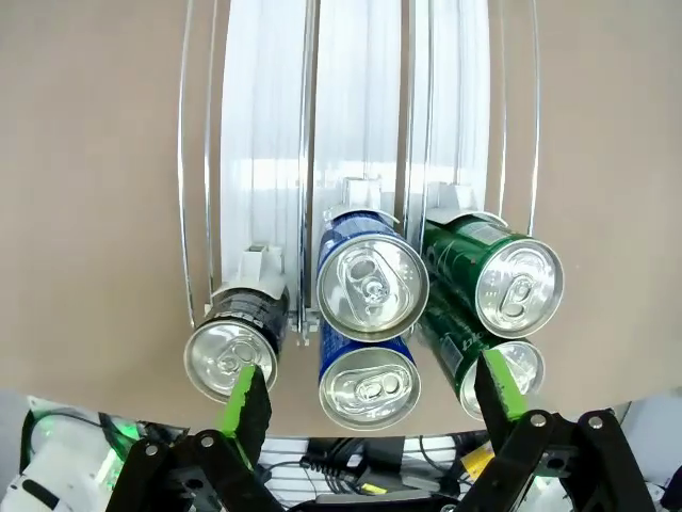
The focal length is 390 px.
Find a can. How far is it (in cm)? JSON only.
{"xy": [370, 383], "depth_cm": 18.2}
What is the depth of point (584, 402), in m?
0.368
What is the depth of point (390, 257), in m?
0.170
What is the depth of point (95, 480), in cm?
43.6
